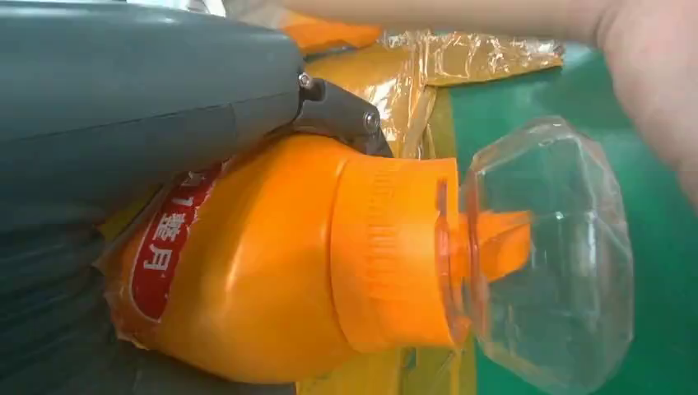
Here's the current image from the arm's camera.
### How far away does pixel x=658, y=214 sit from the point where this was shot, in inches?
7 inches.

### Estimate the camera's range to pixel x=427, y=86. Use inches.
12 inches.

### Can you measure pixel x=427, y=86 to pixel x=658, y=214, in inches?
8 inches.

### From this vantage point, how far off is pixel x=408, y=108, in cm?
29 centimetres.

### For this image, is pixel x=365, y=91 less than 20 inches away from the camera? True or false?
True.

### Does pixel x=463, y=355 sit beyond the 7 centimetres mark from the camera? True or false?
True.

